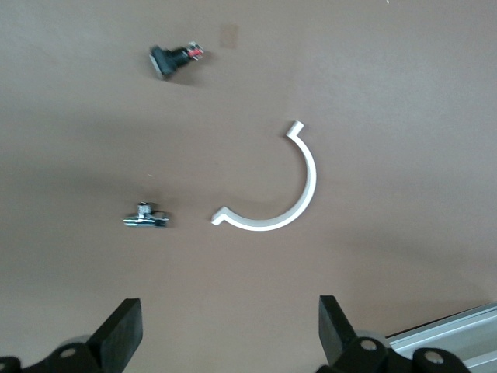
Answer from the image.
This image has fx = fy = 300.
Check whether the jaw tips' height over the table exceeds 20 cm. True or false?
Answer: True.
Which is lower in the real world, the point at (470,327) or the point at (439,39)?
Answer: point at (439,39)
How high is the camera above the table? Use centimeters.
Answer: 43.9
